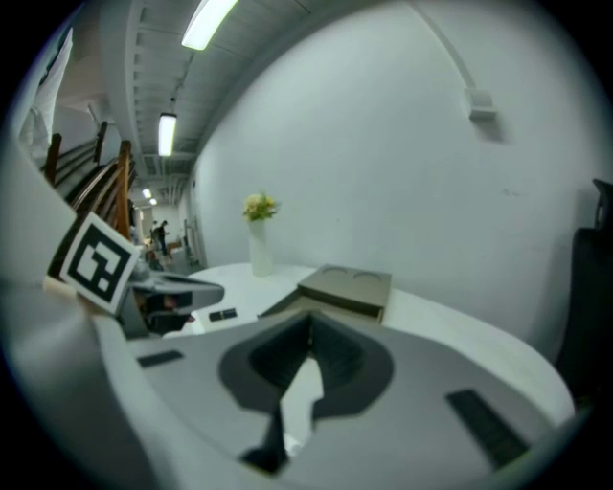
Locate any box and estimate the distance from the camera (centimeters).
(351, 288), 36.0 cm
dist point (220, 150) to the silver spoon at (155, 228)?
No silver spoon in view, so I can't say.
Point (237, 221) vs point (279, 202): how much deeper into the scene is the first?
38.0 cm behind.
